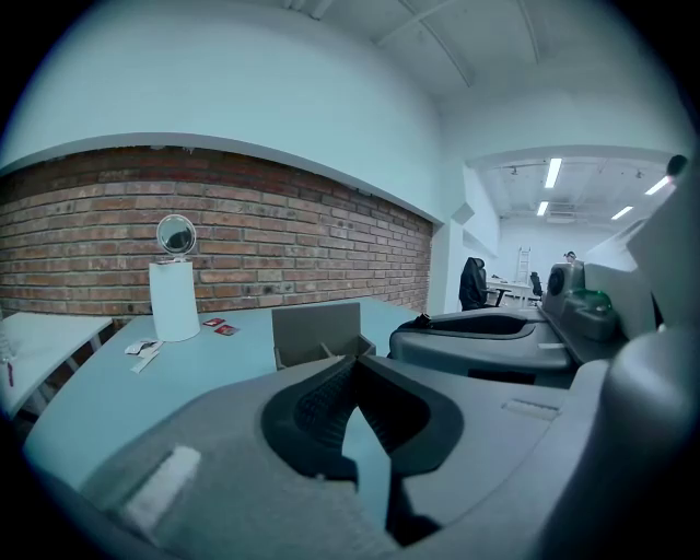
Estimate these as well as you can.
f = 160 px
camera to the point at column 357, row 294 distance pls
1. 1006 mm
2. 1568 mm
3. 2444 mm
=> 1
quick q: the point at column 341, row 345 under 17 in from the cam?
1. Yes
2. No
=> 1
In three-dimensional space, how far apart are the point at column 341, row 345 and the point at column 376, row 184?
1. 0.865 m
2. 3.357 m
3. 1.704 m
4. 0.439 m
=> 1
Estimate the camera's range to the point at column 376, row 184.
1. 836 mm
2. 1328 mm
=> 1
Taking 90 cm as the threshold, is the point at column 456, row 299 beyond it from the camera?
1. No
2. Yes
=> 2
